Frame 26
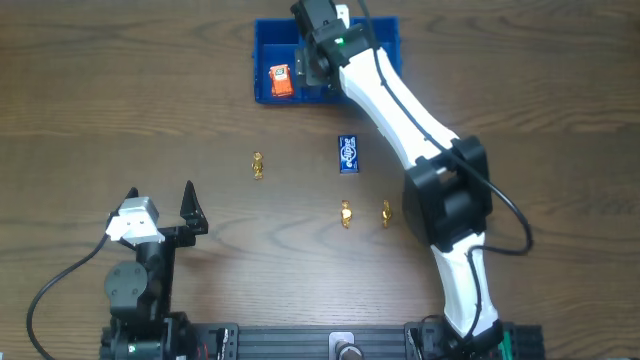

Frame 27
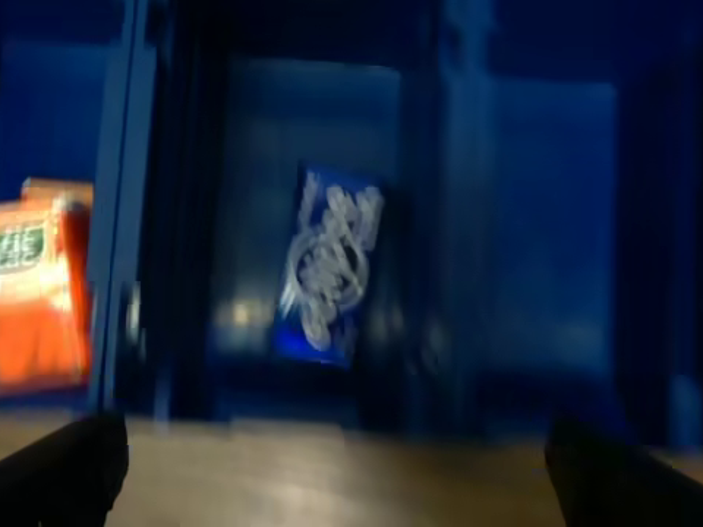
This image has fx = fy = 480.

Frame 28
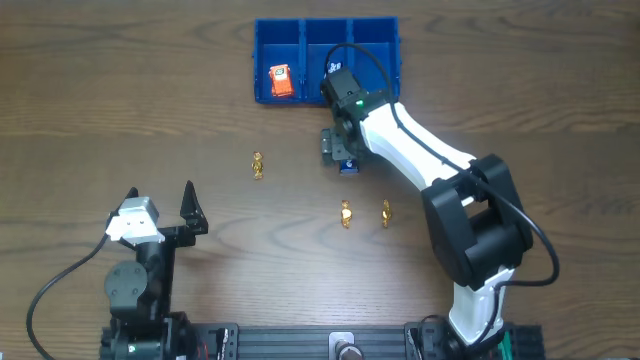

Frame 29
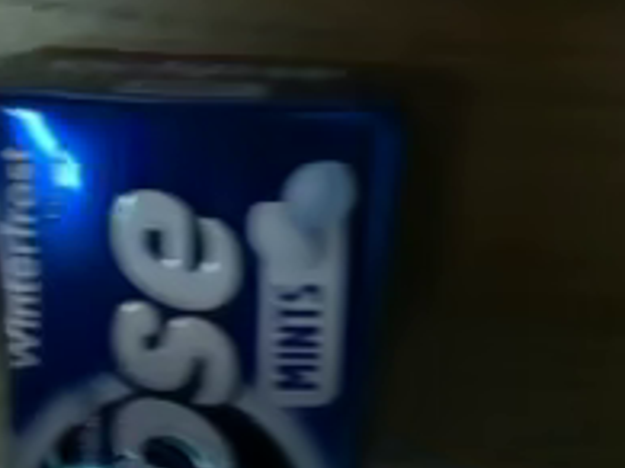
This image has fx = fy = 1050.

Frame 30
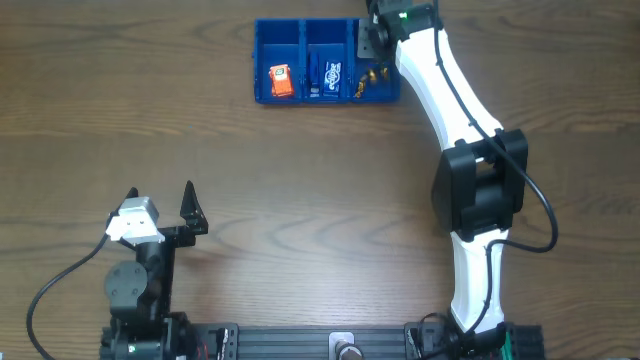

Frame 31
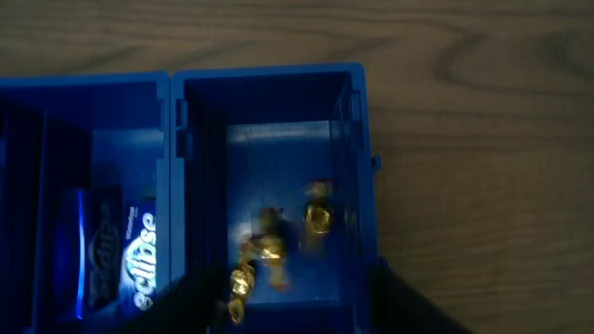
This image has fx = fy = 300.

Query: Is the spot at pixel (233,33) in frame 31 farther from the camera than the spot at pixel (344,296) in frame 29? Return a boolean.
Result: True
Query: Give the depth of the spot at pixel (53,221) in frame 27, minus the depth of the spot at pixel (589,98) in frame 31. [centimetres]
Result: -7.8 centimetres.
